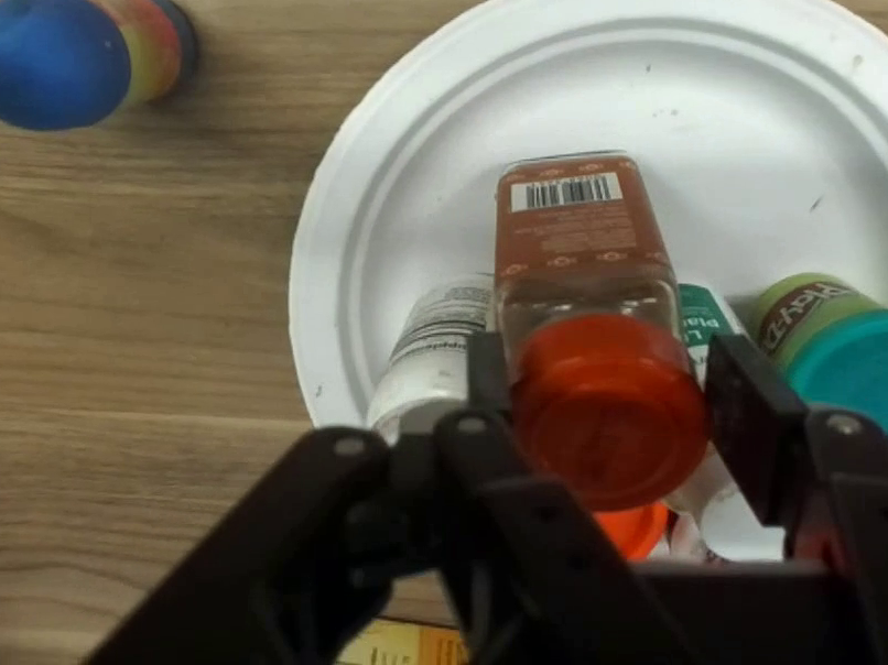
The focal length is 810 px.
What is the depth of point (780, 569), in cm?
9.7
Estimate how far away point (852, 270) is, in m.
0.26
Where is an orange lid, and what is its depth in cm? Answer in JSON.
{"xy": [608, 399], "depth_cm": 15.8}
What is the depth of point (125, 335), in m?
0.28
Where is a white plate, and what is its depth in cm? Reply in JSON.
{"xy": [682, 63], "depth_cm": 23.9}
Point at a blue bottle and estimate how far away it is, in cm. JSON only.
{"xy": [65, 55], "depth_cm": 17.8}
